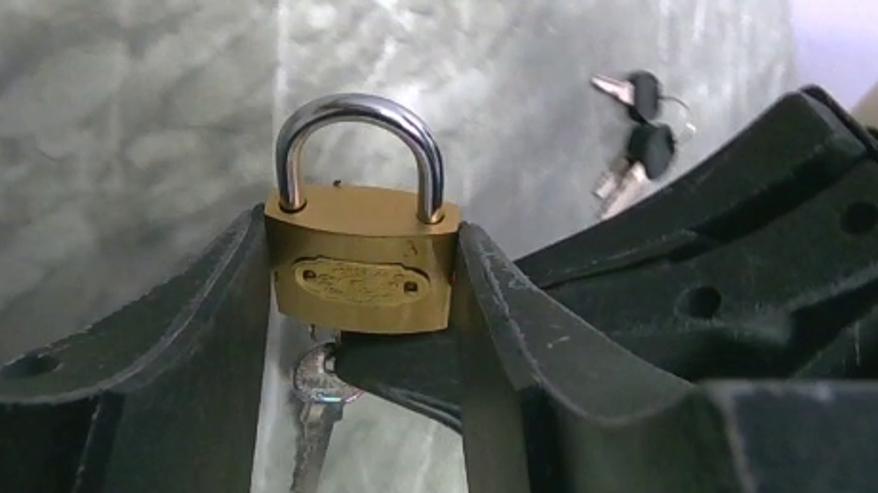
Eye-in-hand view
Is the width of the padlock at pixel (360, 254) under 18 millimetres?
1. No
2. Yes

1. No

For the padlock at pixel (360, 254) to reach the small metal key at pixel (319, 391), which vertical direction in the image does it need to move?
1. down
2. up

1. down

